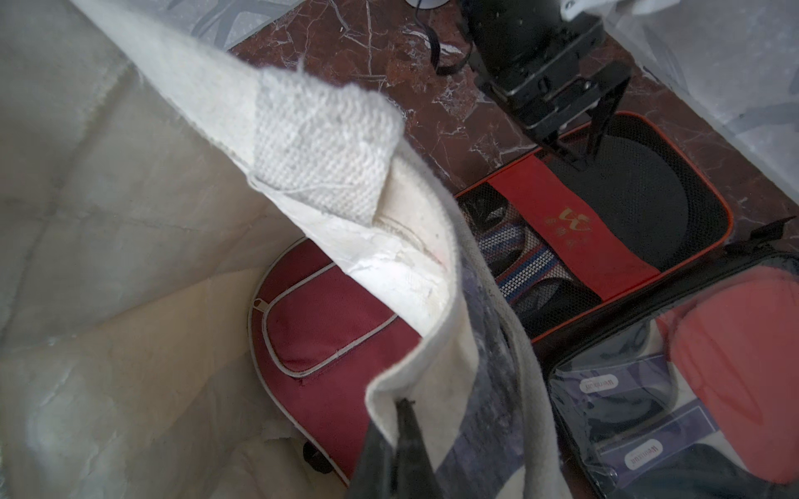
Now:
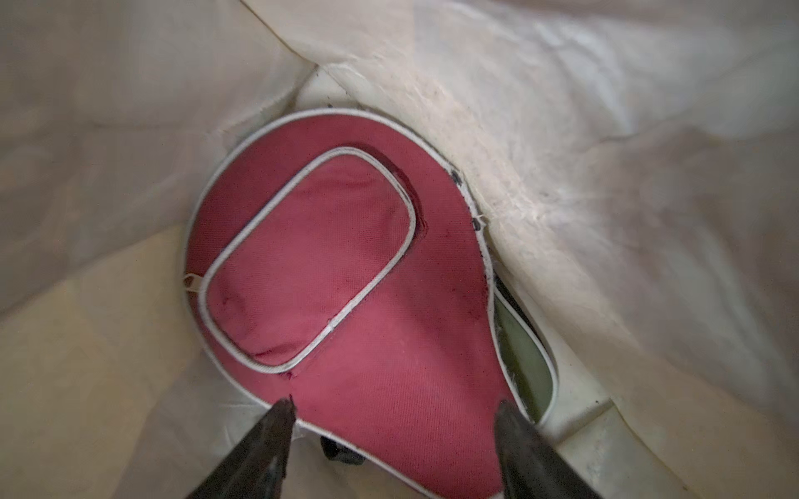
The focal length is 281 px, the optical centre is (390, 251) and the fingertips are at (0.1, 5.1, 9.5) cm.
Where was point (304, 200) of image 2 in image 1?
[341, 272]
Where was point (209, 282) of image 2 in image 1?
[272, 306]
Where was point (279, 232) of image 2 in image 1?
[322, 288]
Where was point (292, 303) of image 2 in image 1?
[317, 333]
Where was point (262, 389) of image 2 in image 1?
[282, 386]
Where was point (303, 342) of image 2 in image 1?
[316, 361]
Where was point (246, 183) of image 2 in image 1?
[312, 252]
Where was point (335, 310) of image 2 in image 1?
[342, 344]
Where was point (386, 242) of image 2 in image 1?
[384, 310]
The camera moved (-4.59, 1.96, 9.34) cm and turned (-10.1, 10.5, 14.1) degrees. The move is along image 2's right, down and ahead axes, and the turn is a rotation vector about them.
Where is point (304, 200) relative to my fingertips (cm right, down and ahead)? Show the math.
Match in image 1: (341, 272)
Lens distortion: small, but non-square pixels can throw off triangulation
Depth ≈ 18.8 cm
Right of the camera ≈ -5.7 cm
Down from the camera ≈ -3.2 cm
From the fingertips = (right, down, depth) - fingertips = (-5.7, -3.2, 18.8) - (0.1, 5.1, 9.5) = (-5.8, -8.3, 9.3) cm
Between the fingers? no
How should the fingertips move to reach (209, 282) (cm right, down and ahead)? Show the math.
Match in image 1: (272, 306)
Lens distortion: small, but non-square pixels can throw off triangulation
Depth ≈ 18.1 cm
Right of the camera = (x - centre x) · depth / focal length = (209 - 390) · 18.1 / 281 = -11.7 cm
Down from the camera = (y - centre y) · depth / focal length = (282 - 251) · 18.1 / 281 = 2.0 cm
From the fingertips = (right, down, depth) - fingertips = (-11.7, 2.0, 18.1) - (0.1, 5.1, 9.5) = (-11.8, -3.1, 8.6) cm
Between the fingers? no
